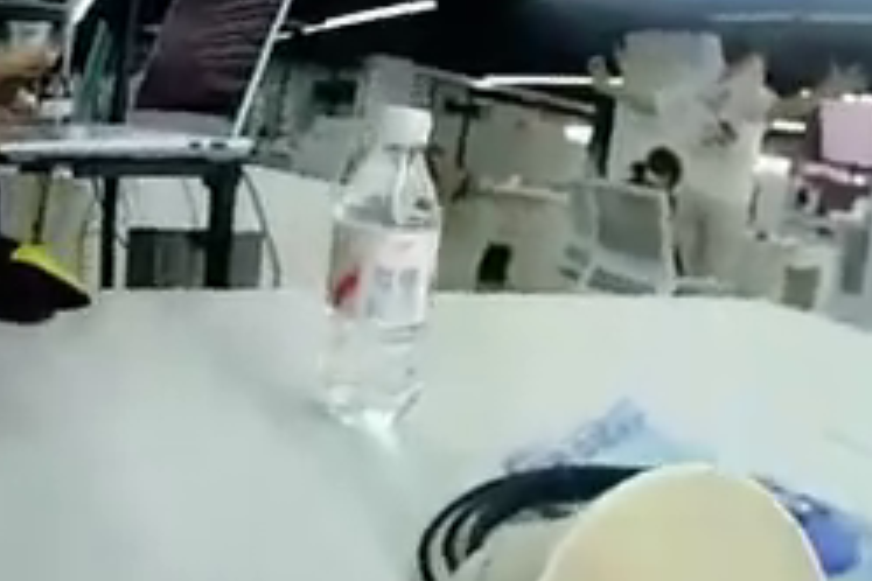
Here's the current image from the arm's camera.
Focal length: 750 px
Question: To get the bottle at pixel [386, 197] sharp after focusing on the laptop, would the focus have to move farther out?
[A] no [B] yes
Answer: A

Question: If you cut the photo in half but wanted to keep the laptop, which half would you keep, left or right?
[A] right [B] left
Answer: B

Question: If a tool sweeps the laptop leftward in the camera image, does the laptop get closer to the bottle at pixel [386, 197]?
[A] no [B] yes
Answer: A

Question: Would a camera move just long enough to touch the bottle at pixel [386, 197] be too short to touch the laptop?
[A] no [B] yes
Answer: B

